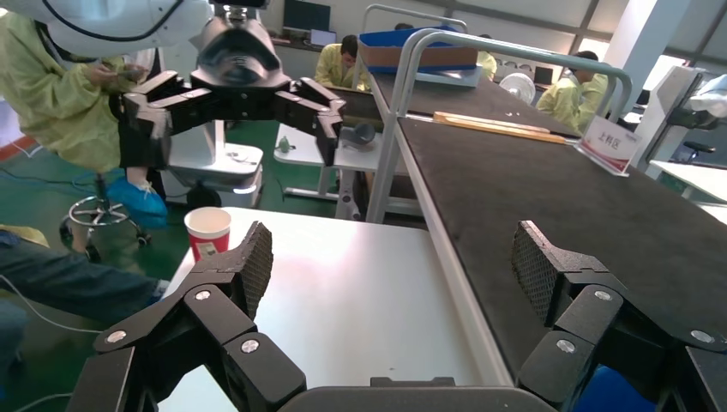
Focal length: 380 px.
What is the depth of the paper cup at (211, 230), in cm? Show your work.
Physical span ≈ 7.5 cm
Edge pixels: (189, 237), (230, 226)
Span in the image = sqrt((230 - 189)^2 + (237 - 226)^2) = 42 px
Distance = focal length * physical span / span in the image = 380 * 7.5 / 42 = 67.9 cm
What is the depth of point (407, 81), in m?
1.021
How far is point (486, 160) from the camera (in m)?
0.877
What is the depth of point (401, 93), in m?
1.040
